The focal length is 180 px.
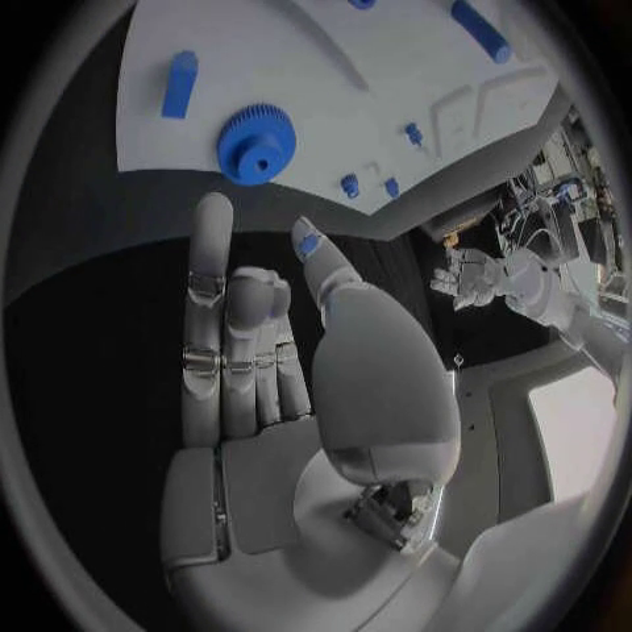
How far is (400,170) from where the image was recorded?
20.8 cm

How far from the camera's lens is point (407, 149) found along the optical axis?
6.48 inches

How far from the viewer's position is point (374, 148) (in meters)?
0.155

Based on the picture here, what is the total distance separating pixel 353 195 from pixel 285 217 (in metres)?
0.103

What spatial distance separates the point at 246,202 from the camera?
7.08 inches

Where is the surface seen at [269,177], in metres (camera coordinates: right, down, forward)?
(-0.034, -0.090, 0.126)

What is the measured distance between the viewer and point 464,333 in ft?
6.706

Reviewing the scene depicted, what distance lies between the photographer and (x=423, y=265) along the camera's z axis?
2.235 meters

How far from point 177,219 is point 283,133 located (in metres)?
0.132

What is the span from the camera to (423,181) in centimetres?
26.1

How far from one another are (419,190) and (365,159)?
0.218m

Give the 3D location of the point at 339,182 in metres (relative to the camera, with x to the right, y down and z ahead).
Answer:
(0.036, -0.136, 0.200)

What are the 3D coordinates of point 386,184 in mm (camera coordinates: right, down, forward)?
(116, -161, 231)

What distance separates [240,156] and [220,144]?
16 mm

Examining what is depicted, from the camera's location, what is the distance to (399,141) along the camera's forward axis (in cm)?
15.0

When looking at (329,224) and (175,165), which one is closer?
(175,165)

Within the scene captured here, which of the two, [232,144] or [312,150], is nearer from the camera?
[232,144]

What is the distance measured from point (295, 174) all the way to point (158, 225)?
15.0 centimetres

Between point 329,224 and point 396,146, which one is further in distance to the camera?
point 329,224

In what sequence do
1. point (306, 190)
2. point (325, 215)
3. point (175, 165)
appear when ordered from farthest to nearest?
point (325, 215)
point (306, 190)
point (175, 165)

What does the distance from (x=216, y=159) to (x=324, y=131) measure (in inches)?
3.59

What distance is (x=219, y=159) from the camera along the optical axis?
0.098 metres

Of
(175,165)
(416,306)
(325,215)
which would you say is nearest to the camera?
(175,165)
